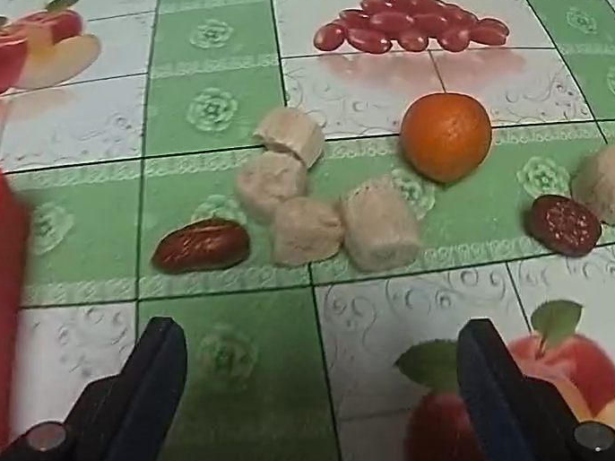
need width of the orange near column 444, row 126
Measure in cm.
3 cm
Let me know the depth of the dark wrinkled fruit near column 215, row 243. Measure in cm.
17 cm
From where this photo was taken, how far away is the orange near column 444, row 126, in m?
0.18 m
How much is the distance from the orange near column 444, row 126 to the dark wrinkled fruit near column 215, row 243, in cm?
8 cm
